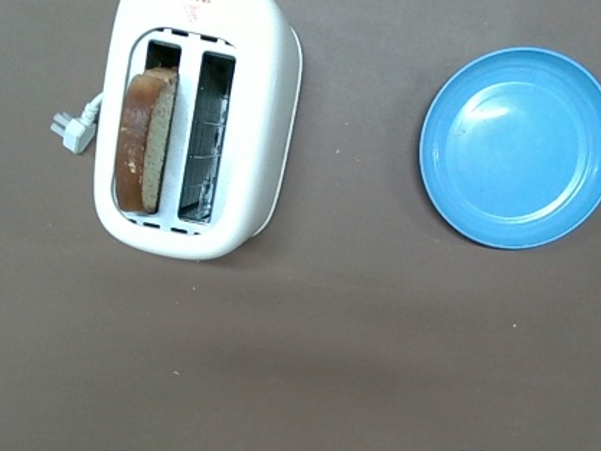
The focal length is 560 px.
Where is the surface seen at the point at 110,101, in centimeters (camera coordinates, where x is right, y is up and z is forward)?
(-14.2, 9.2, 43.0)

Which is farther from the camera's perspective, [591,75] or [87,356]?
[87,356]

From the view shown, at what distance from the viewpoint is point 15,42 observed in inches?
23.34

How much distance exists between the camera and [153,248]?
0.444m

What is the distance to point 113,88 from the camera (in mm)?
429

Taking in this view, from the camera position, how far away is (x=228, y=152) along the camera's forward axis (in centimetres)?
42.8

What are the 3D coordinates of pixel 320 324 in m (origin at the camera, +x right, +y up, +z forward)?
(0.023, -0.109, 0.609)

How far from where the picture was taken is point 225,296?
2.010 feet

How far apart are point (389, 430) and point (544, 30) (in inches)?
17.93

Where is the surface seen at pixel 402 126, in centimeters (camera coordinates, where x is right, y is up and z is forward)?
(10.6, 10.2, 57.5)

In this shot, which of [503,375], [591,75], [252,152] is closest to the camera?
[252,152]

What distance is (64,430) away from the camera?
649 mm

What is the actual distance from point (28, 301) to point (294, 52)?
40.0cm

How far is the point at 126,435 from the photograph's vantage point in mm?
644

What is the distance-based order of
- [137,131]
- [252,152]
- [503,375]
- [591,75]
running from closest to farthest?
[137,131], [252,152], [591,75], [503,375]

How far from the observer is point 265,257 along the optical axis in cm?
60.3

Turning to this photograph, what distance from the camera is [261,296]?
0.609 metres

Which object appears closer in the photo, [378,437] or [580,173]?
[580,173]

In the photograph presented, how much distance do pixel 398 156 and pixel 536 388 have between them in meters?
0.302

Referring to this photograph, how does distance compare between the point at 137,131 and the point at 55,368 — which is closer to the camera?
the point at 137,131

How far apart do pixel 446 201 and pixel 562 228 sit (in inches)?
4.85

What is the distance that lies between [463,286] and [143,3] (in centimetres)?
40.6

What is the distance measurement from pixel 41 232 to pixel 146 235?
240 mm
